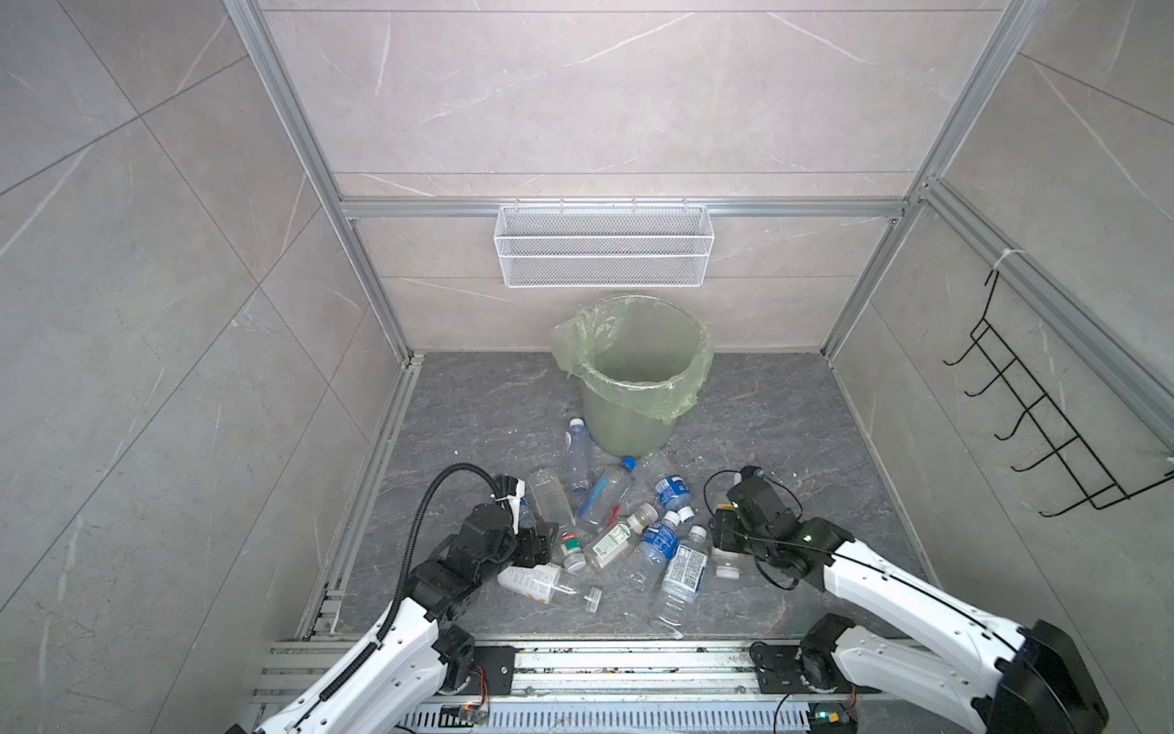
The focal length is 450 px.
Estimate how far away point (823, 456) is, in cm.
102.6
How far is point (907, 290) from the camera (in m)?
0.968
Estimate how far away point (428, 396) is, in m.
1.139
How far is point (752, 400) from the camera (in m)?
1.129
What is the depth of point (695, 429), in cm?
107.5
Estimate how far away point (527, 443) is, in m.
1.045
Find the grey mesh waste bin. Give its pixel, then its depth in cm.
(624, 430), 97.1 cm
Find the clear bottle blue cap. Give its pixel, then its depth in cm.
(608, 486), 95.7 cm
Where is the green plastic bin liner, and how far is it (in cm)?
(637, 348), 98.1 cm
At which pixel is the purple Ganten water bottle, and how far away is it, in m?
(578, 444), 1.028 m
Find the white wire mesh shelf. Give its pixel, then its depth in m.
(556, 252), 0.952 m
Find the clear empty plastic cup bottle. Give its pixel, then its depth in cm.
(551, 492), 96.1 cm
